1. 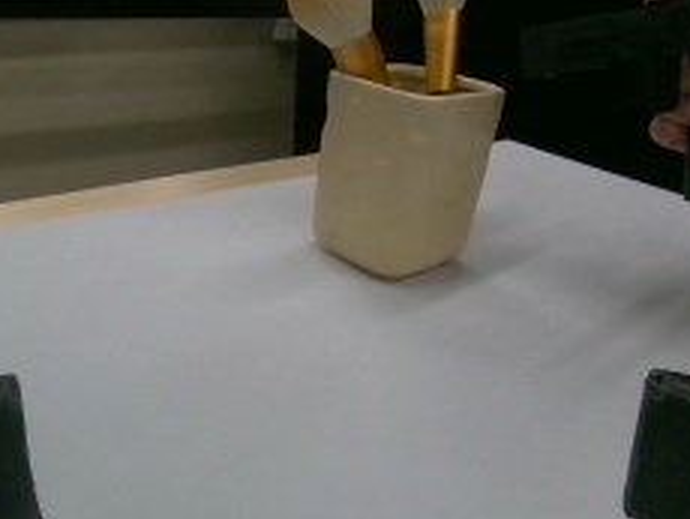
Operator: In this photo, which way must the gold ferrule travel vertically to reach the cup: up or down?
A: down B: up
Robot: A: down
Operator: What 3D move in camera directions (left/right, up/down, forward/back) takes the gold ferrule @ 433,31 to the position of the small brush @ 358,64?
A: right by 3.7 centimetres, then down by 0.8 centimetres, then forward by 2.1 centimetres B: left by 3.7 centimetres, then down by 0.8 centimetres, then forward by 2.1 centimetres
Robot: B: left by 3.7 centimetres, then down by 0.8 centimetres, then forward by 2.1 centimetres
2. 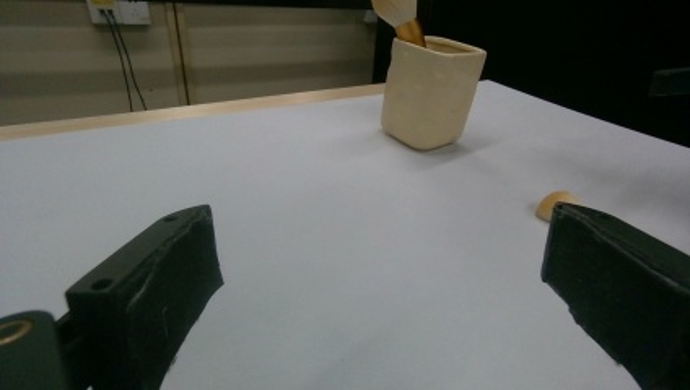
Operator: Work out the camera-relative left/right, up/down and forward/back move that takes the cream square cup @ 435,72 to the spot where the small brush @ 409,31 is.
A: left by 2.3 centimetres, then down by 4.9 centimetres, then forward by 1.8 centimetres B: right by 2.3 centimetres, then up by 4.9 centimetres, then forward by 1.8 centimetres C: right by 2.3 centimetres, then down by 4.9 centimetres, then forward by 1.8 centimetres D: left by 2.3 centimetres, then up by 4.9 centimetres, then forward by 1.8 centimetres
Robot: D: left by 2.3 centimetres, then up by 4.9 centimetres, then forward by 1.8 centimetres
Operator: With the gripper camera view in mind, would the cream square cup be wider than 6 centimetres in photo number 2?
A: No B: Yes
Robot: B: Yes
